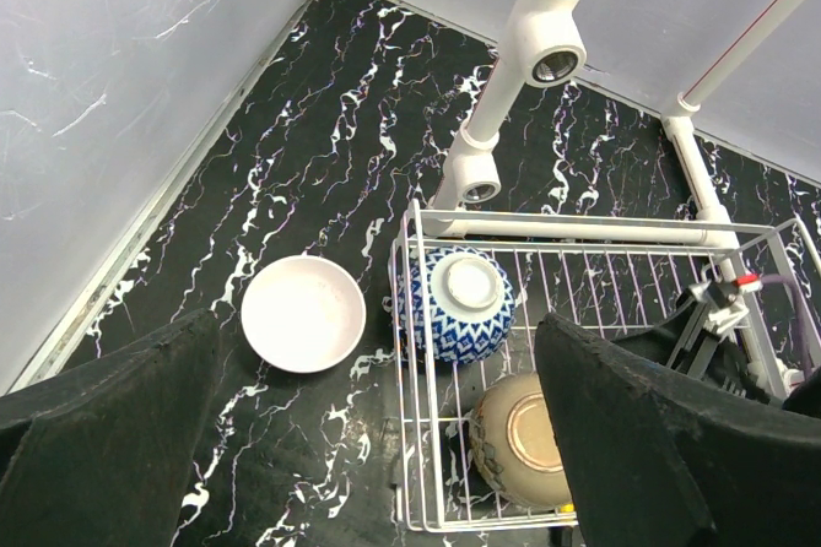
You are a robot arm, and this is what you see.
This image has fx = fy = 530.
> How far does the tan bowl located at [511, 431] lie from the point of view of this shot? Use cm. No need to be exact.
40 cm.
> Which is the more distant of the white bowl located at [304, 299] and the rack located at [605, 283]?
The rack, by depth.
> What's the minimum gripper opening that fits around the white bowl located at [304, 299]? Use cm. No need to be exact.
Best guess: 11 cm.
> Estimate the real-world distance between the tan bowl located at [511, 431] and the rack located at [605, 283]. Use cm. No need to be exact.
My estimate is 28 cm.
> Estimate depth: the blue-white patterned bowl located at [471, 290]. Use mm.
The blue-white patterned bowl located at [471, 290] sits about 463 mm away.
